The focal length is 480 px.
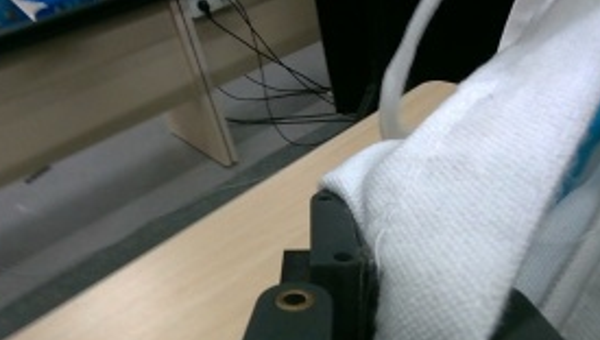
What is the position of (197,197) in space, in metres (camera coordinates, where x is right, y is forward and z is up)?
(-0.400, 1.887, -0.109)

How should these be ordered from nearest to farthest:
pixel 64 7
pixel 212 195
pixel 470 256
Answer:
pixel 470 256 → pixel 64 7 → pixel 212 195

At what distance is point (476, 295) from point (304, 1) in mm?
1994

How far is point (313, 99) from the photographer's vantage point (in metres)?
2.334

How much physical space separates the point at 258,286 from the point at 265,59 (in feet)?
5.194

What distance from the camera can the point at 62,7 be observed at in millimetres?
1364

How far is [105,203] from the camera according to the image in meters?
1.967

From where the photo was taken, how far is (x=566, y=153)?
0.243ft

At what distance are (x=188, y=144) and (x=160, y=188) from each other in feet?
1.155

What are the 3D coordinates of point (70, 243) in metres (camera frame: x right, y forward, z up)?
(-0.840, 1.773, -0.270)

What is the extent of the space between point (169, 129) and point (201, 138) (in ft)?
1.539

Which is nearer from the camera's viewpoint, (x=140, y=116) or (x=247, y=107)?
(x=140, y=116)

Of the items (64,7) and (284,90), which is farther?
(284,90)

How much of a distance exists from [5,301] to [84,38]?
0.887m

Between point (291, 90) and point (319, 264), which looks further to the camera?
point (291, 90)

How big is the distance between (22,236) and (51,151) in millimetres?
497

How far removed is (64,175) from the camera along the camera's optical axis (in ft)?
7.362

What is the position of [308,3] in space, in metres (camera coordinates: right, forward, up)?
(0.038, 1.951, 0.676)

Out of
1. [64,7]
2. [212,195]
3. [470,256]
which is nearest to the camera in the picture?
[470,256]

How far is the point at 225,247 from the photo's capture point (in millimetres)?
515

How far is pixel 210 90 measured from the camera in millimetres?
1813

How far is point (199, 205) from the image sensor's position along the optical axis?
1.834 metres

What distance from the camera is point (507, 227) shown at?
72 millimetres
